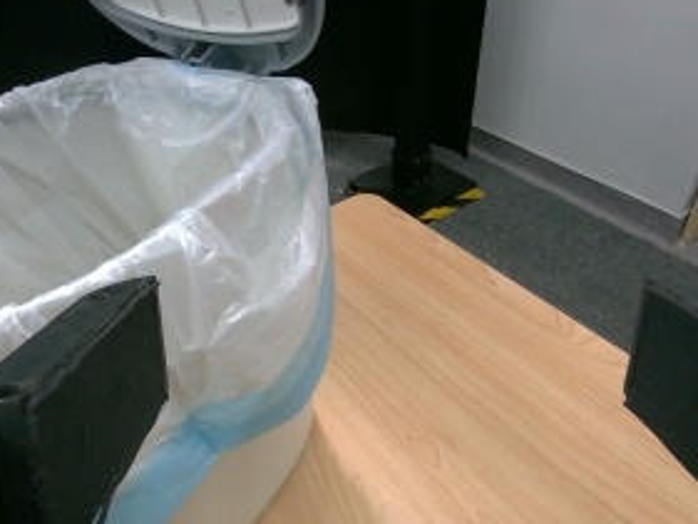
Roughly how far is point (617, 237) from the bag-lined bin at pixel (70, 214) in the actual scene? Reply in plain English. I get 1480 mm.
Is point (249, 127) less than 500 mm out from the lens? yes
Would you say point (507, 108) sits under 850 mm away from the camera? no
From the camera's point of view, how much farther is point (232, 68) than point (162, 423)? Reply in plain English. It's 85 mm farther away.
